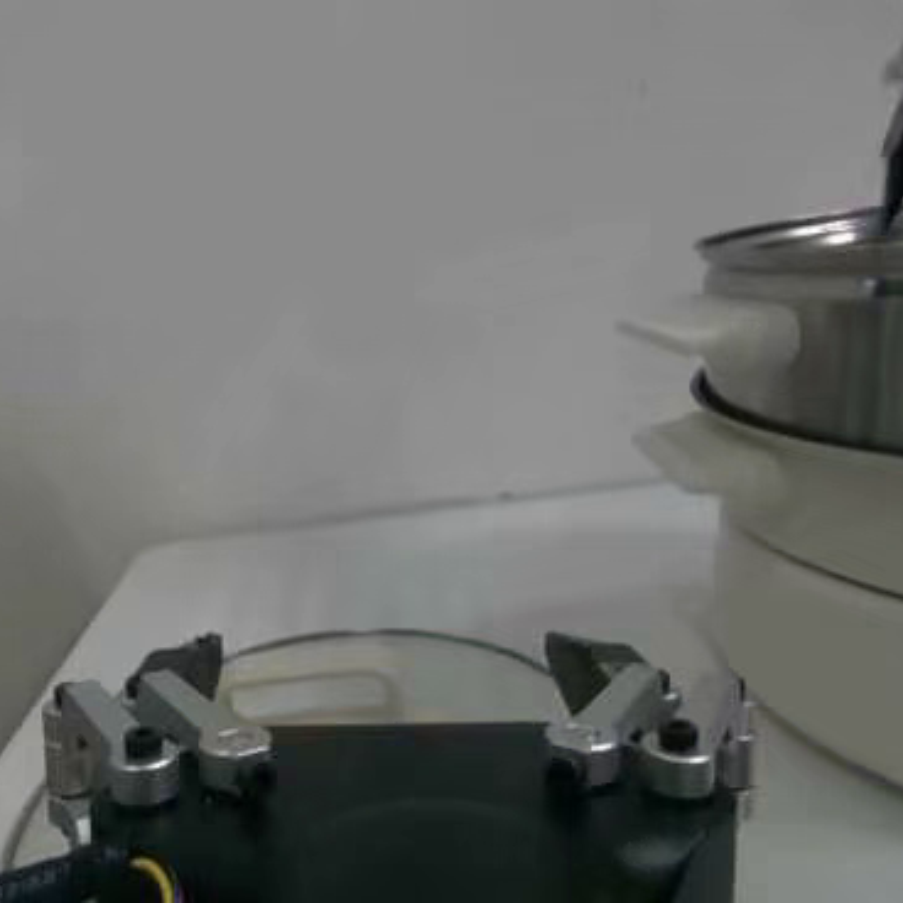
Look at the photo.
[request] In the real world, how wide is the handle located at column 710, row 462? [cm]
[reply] Approx. 2.9 cm
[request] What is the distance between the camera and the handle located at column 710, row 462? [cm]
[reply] Approx. 34.2 cm
